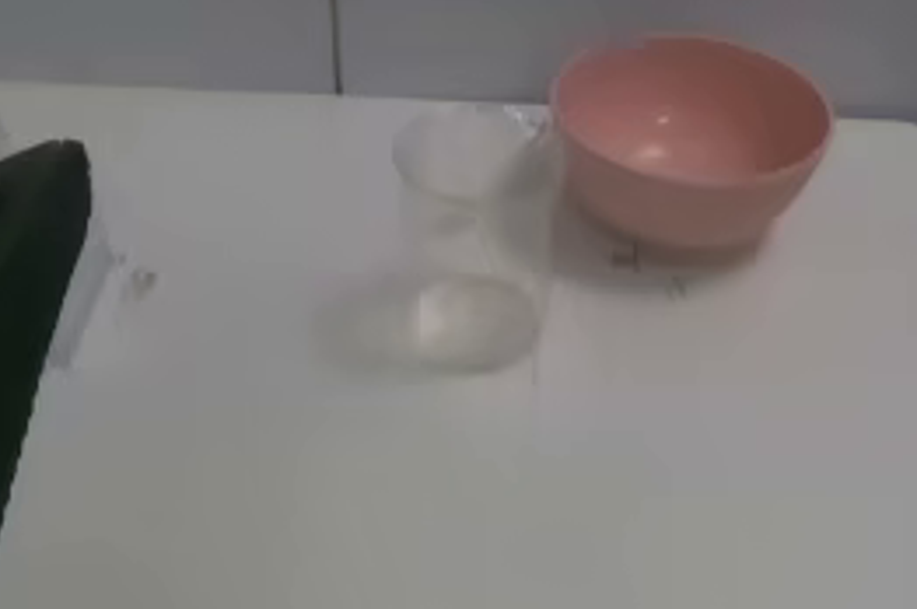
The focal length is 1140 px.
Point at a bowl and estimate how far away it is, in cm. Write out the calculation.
Location: (691, 131)
Edges: (561, 148), (827, 148)
Size in the image = 827 − 561 = 266 px
Physical size ≈ 13.8 cm
Distance from the camera = focal length × physical size ÷ size in the image = 1140 × 13.8 ÷ 266 = 59.1 cm
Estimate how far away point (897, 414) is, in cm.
52.4
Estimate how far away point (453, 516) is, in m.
0.488
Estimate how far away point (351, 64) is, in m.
0.730
